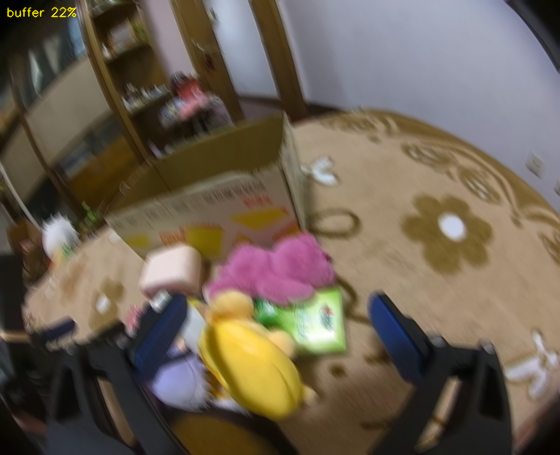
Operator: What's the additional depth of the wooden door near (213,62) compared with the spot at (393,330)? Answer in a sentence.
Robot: It's 128.1 cm deeper.
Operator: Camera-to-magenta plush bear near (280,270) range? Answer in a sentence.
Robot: The magenta plush bear near (280,270) sits about 17.3 cm away.
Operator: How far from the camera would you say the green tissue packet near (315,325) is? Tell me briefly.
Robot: Looks like 15.4 cm.
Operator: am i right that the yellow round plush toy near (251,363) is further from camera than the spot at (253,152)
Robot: No
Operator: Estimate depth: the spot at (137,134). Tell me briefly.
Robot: About 102.4 cm from the camera.
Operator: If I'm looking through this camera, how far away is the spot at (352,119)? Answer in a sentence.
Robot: I'd estimate 45.5 cm.
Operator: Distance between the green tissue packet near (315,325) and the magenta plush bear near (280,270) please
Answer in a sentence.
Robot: My estimate is 5.3 cm.
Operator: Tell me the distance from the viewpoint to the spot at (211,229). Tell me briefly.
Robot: Close to 21.3 cm.
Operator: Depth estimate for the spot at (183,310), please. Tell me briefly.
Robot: Roughly 9.8 cm.
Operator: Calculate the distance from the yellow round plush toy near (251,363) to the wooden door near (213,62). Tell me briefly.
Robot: Roughly 204.8 cm in a straight line.
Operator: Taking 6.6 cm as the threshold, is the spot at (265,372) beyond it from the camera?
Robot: Yes
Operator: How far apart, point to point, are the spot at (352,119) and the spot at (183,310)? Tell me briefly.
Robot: Best guess: 52.6 cm.
